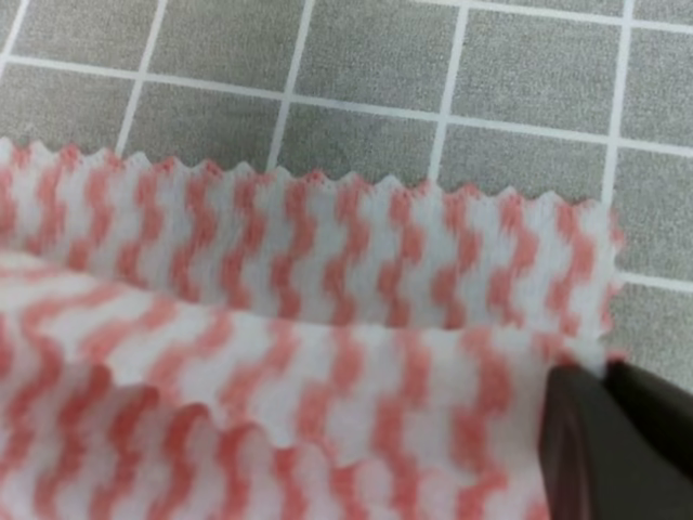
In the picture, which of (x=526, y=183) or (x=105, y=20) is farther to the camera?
(x=105, y=20)

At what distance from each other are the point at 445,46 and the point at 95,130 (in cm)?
11.0

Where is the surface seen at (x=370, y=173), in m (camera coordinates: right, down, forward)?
(0.011, -0.031, 0.194)

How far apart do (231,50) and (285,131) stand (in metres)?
0.033

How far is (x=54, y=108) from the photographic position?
0.682ft

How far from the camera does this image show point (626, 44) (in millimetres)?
196

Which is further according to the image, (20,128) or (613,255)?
(20,128)

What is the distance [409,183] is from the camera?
7.57 inches

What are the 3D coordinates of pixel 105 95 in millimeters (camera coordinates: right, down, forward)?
(-72, -57, 207)

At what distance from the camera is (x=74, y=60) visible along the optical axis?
0.692 feet

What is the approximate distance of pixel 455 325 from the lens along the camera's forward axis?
0.596 feet

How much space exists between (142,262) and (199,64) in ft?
0.214

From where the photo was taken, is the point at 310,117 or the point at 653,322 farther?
the point at 310,117

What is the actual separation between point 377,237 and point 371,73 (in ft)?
0.171

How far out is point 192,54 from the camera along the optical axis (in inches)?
8.17

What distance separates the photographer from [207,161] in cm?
19.9

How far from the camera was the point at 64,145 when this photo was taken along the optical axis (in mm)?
205

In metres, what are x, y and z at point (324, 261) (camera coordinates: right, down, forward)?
(-0.003, -0.005, 0.189)

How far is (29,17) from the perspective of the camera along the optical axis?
216mm

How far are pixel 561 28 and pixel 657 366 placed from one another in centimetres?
10.2

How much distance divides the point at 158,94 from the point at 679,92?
0.155 metres
